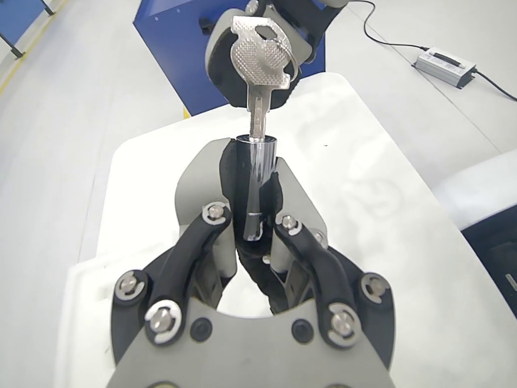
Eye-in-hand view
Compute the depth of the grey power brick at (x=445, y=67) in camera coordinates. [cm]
119.5 cm or so.
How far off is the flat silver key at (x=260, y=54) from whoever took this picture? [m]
Roughly 0.101 m from the viewpoint.
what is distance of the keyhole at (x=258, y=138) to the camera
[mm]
About 114 mm from the camera.
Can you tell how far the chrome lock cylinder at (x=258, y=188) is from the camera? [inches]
Looks like 4.6 in.
